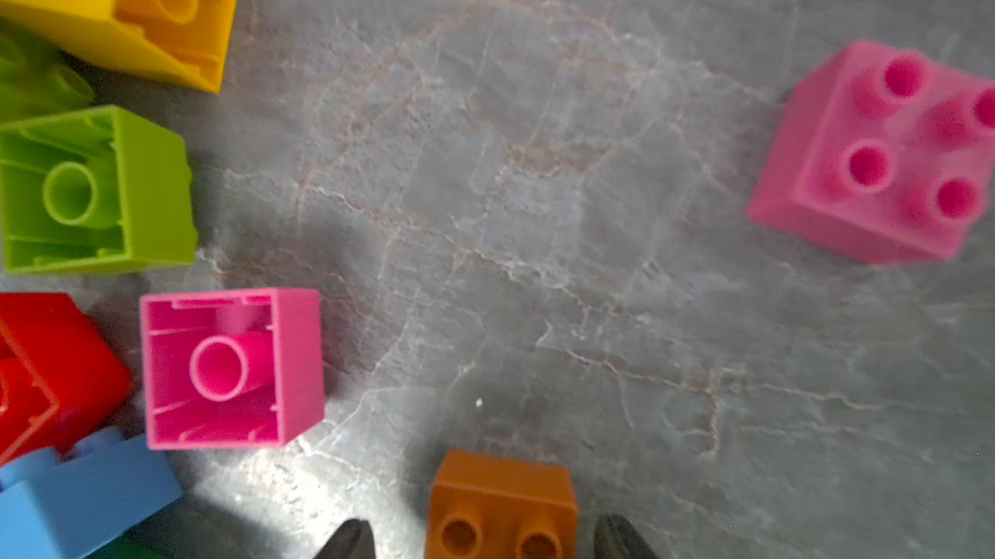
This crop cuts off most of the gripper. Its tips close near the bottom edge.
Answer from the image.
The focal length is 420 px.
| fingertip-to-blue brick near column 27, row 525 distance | 97 millimetres |
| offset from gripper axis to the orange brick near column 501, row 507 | 3 millimetres to the right and 13 millimetres up |
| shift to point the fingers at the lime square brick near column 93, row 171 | 89 millimetres to the left and 70 millimetres up |
